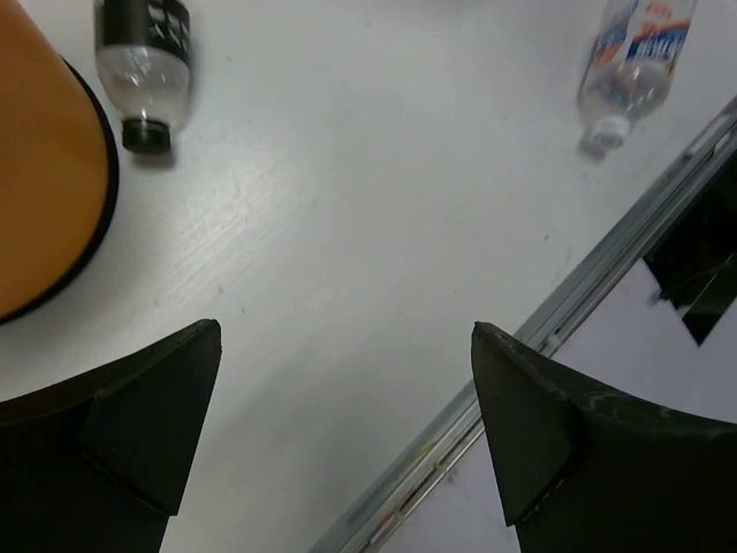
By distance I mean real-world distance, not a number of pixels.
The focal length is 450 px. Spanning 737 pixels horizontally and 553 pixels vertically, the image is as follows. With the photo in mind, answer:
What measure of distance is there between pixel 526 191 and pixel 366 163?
159 millimetres

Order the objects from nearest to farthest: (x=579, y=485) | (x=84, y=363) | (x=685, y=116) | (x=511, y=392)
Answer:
(x=579, y=485) < (x=511, y=392) < (x=84, y=363) < (x=685, y=116)

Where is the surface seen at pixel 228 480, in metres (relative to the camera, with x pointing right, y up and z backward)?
(-0.101, -0.155, -0.347)

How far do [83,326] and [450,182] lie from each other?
320 mm

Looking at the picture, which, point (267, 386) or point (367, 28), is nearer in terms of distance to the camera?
point (267, 386)

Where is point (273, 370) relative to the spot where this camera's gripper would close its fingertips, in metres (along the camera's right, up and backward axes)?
(-0.063, -0.055, -0.211)

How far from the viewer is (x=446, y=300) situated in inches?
15.80

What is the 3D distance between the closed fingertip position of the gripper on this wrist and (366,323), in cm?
23.4

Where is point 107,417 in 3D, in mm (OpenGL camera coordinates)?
(-48, -26, -86)

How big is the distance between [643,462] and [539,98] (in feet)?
1.486

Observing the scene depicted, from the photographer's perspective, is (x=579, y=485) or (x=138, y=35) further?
(x=138, y=35)

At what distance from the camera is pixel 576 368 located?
0.427 m

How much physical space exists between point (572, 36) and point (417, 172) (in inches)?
9.02

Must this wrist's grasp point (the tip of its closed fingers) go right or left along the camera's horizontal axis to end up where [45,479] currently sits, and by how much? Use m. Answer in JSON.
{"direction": "left", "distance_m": 0.044}

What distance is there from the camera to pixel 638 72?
39.1 cm

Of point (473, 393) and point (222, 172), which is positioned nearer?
point (222, 172)

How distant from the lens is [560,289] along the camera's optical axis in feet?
1.418

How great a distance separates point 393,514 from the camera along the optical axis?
377 mm

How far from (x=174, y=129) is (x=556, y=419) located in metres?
0.355

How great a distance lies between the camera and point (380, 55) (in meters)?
0.399

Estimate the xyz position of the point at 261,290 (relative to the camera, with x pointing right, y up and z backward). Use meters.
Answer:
(-0.078, -0.008, -0.362)

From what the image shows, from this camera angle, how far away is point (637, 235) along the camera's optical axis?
1.500 feet

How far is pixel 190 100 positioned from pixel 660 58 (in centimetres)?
40.5

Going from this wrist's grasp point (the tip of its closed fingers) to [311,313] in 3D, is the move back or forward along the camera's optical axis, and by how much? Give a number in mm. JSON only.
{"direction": "forward", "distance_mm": 221}

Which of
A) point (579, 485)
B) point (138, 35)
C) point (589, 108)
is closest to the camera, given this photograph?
point (579, 485)

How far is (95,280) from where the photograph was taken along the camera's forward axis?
332mm

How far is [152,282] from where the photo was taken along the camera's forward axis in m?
0.342
